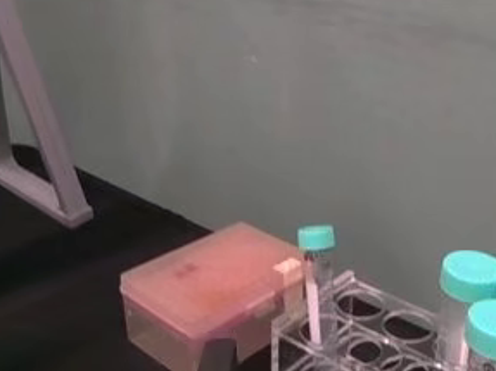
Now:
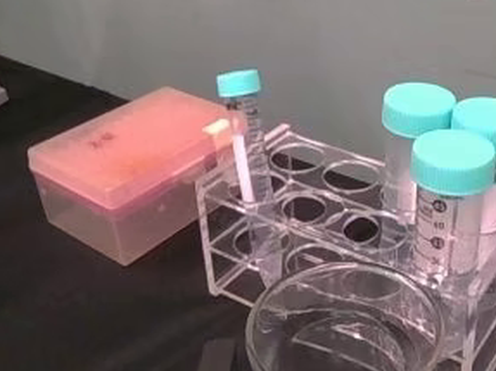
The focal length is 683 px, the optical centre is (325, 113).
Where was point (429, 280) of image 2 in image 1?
out of view
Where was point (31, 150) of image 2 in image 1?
[124, 275]
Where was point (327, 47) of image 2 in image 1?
[381, 183]
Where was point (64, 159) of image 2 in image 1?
[152, 286]
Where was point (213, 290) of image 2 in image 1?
out of view
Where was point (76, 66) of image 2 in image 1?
[142, 177]
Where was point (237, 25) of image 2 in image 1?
[298, 154]
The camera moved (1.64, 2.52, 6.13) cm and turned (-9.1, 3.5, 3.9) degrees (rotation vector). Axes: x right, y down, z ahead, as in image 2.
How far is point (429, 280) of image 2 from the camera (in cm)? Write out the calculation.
Same point in image 1: out of view, so can't triangulate
Depth by eye ≈ 29.6 cm
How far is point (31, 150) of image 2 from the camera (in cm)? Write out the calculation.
Same point in image 1: (124, 275)
Lens distortion: small
Corrected for the turn = (124, 275) rotated by (9.1, -3.5, -3.9) degrees = (92, 180)
Parallax in x = 92 - 31 = 61 px
Pixels from centre = 92 - 325 = -233 px
Depth = (focal length * move right - pixels from centre * move ahead) / parallax = (683 * 1.64 - (-233) * 6.13) / 61 = (1120.12 - (-1428.29)) / 61 = 2548.41 / 61 = 41.8 cm
